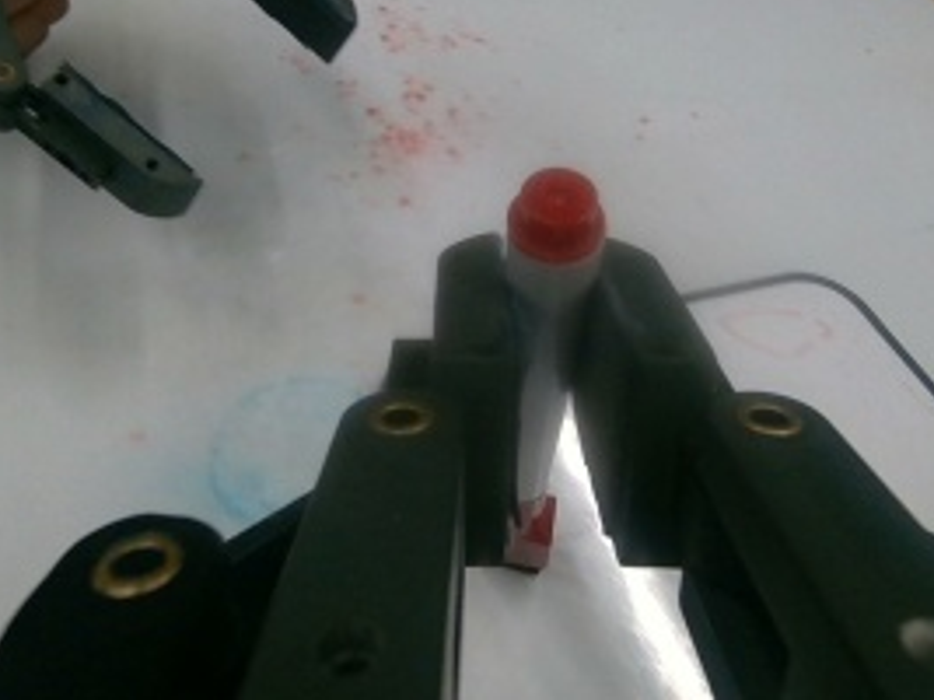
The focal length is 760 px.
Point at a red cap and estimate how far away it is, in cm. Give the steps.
Position in the image: (554, 208)
Edges: (508, 215), (603, 215)
Apparent size = 603 - 508 = 95 px
Actual size ~ 1.1 cm
Depth = focal length * actual size / apparent size = 760 * 1.1 / 95 = 8.8 cm
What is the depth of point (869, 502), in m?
0.06
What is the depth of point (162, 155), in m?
0.18
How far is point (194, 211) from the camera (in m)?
0.24
